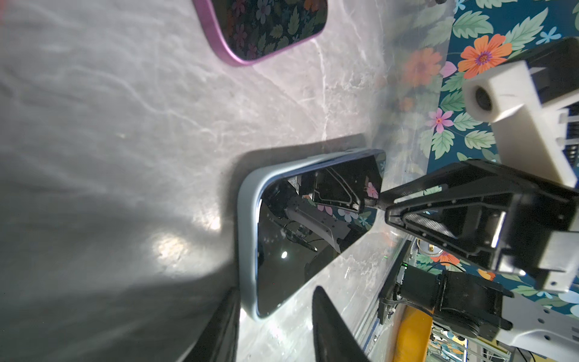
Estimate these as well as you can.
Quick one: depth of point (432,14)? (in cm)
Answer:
30.2 centimetres
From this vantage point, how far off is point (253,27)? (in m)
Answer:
0.075 metres
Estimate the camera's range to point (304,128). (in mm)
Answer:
118 millimetres
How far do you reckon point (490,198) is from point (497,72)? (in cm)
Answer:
7.9 centimetres
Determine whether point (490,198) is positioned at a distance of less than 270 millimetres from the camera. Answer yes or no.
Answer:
yes
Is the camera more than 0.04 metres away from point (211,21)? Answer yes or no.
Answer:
yes
